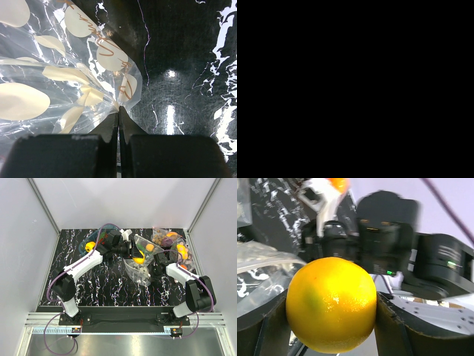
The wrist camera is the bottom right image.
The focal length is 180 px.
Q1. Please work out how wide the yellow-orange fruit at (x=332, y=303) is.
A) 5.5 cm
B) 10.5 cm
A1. A

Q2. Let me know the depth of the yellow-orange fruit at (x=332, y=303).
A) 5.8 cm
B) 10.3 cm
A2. B

